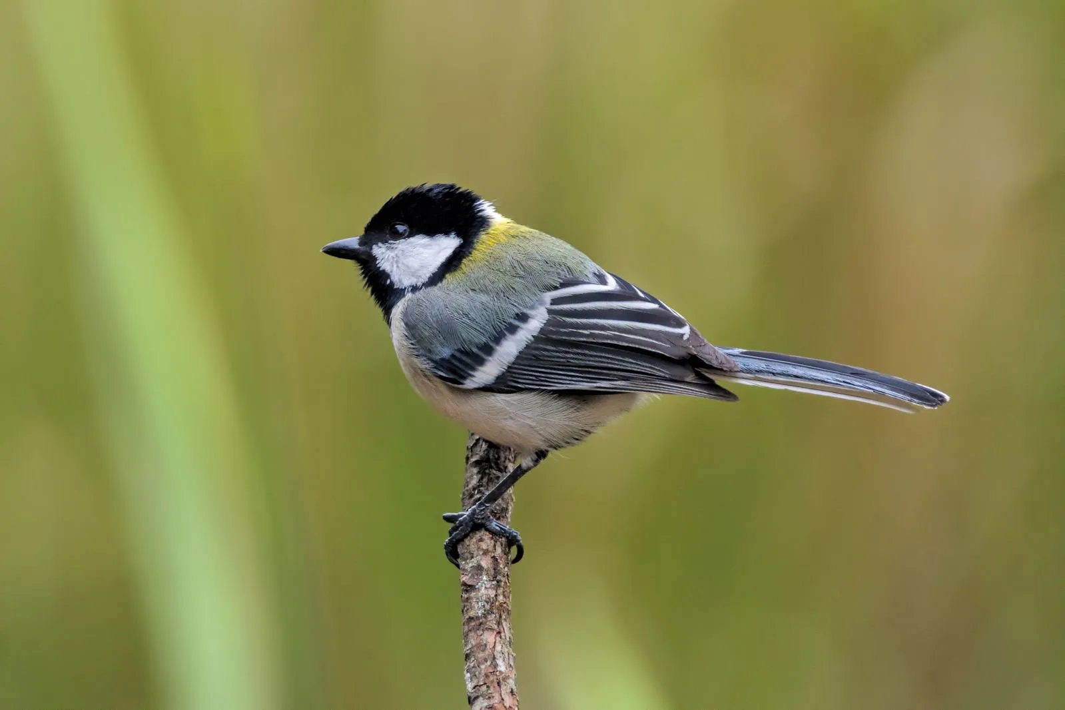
How far off is the spot at (738, 140) from the small bird at (547, 338)? -> ~7.4 centimeters
Not the pixel distance, the real one: how far is the spot at (443, 577) from the spot at (583, 90)? -> ~11.1 centimeters
How far away does the small bird at (547, 338) sit from the point where this was shot? -> ~25.9 centimeters
camera to the spot at (738, 140) distance pls -> ~29.7 centimeters
What's the depth of the spot at (555, 403) in this frame? -> ~26.0 centimeters
What depth would a depth sensor at the camera report for the spot at (583, 90)? -> ~29.0 centimeters
How far away does the spot at (443, 577) sit from the point where this was shot? -> ~26.0 centimeters
